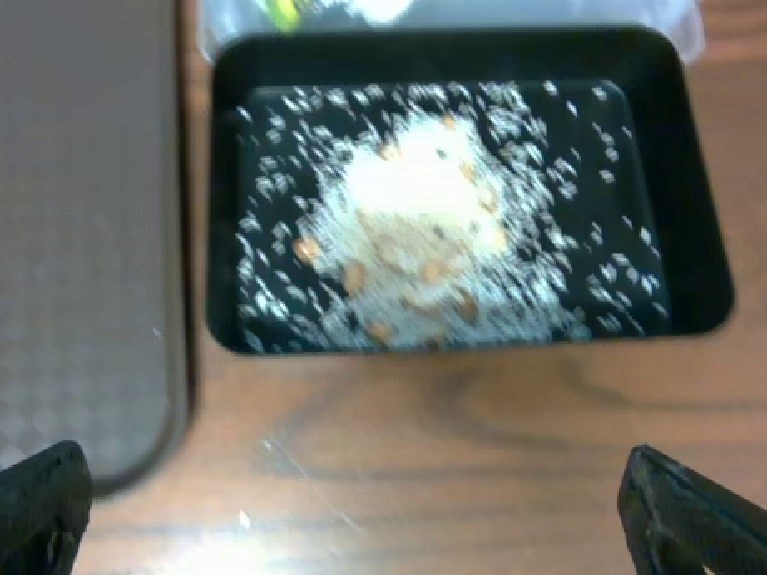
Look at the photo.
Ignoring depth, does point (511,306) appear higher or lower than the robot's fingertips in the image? higher
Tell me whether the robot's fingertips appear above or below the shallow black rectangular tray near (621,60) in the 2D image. below
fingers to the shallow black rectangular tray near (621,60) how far 338 mm
